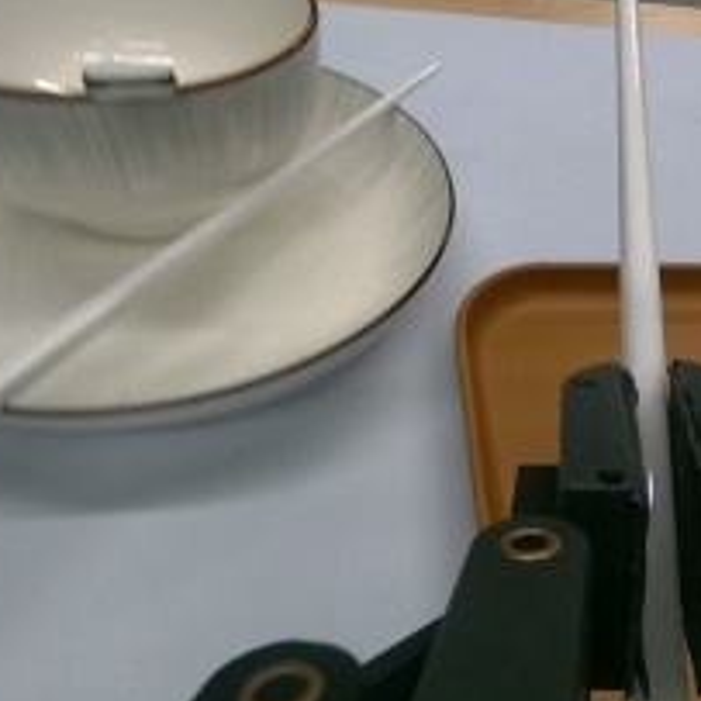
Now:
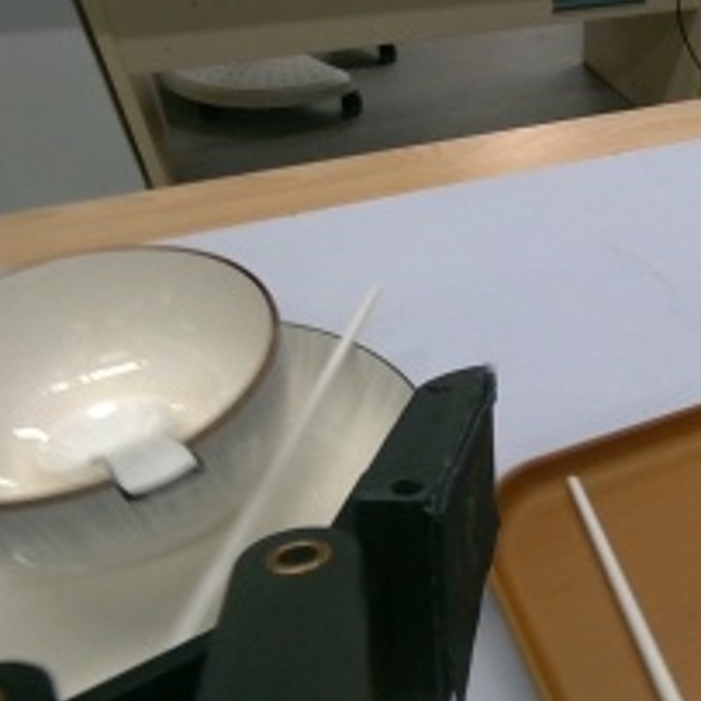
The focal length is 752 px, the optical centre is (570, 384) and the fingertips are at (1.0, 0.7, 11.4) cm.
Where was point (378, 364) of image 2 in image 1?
[415, 132]
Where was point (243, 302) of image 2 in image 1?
[286, 6]
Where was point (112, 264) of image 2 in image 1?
out of view
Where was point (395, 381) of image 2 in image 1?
[432, 159]
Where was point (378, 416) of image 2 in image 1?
[403, 181]
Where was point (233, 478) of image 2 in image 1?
[222, 160]
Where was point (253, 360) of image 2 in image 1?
[271, 49]
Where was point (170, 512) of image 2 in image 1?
[147, 162]
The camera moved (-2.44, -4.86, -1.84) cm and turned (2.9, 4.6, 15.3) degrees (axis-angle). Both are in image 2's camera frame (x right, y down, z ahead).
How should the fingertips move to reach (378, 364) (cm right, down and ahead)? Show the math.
Match in image 1: (415, 132)
Lens distortion: small
Without the rotation = (415, 132) rotated by (-2.9, -4.6, -15.3) degrees = (297, 226)
Disparity in y = 226 - 364 = -138 px
Pixels from centre = 226 - 384 = -158 px
Depth = (focal length · move down - pixels from centre · move ahead) / disparity = (752 · (-4.86) - (-158) · (-1.84)) / (-138) = (-3654.72 - 290.72) / (-138) = -3945.44 / (-138) = 28.6 cm
Right of the camera = (x - centre x) · depth / focal length = (378 - 570) · 28.6 / 752 = -7.3 cm
Down from the camera = (y - centre y) · depth / focal length = (364 - 384) · 28.6 / 752 = -0.8 cm
From the fingertips = (right, down, depth) - fingertips = (-7.3, -0.8, 28.6) - (1.0, 0.7, 11.4) = (-8.3, -1.5, 17.2) cm
Between the fingers? no
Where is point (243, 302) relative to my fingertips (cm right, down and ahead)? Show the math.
Match in image 1: (286, 6)
Lens distortion: small
Without the rotation = (286, 6) rotated by (-2.9, -4.6, -15.3) degrees = (135, 135)
Disparity in y = 135 - 302 = -167 px
Pixels from centre = 135 - 384 = -249 px
Depth = (focal length · move down - pixels from centre · move ahead) / disparity = (752 · (-4.86) - (-249) · (-1.84)) / (-167) = (-3654.72 - 458.16) / (-167) = -4112.88 / (-167) = 24.6 cm
Right of the camera = (x - centre x) · depth / focal length = (243 - 570) · 24.6 / 752 = -10.7 cm
Down from the camera = (y - centre y) · depth / focal length = (302 - 384) · 24.6 / 752 = -2.7 cm
From the fingertips = (right, down, depth) - fingertips = (-10.7, -2.7, 24.6) - (1.0, 0.7, 11.4) = (-11.7, -3.4, 13.2) cm
Between the fingers? no
